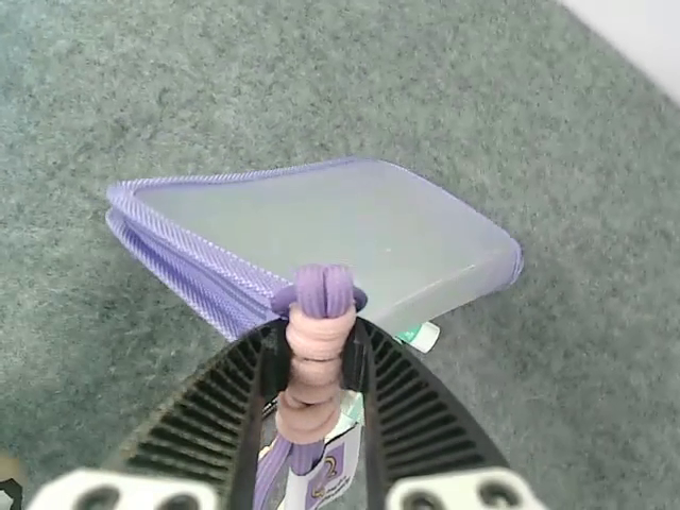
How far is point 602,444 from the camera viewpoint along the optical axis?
32.3 centimetres

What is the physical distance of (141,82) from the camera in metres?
0.34

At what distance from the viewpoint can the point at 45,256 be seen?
1.006 feet

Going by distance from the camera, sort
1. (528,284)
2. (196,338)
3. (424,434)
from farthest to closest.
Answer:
1. (528,284)
2. (196,338)
3. (424,434)

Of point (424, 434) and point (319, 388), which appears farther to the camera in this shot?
point (319, 388)

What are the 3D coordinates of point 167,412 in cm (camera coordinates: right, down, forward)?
(-3.4, 2.9, 9.0)

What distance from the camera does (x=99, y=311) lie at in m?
0.30

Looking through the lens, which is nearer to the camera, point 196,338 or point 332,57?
point 196,338

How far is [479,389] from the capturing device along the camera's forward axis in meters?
0.32

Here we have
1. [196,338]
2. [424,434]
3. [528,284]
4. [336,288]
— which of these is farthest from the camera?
[528,284]

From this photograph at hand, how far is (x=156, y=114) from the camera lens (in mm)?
332

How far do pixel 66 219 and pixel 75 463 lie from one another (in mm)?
152

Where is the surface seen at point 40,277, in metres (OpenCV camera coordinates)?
(-0.196, 0.014, 0.304)

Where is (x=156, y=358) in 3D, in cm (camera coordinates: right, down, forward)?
(-12.2, 6.5, 30.2)

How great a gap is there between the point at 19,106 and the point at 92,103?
0.05m

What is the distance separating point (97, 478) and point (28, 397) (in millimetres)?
273

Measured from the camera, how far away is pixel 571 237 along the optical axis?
13.83 inches

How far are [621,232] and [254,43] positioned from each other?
0.30 meters

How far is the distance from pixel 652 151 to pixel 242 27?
32.7 cm

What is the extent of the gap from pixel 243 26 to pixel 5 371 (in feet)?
0.92

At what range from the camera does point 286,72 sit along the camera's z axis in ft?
1.15

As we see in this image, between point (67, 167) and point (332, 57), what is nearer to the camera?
point (67, 167)

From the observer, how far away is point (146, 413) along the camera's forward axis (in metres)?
0.29
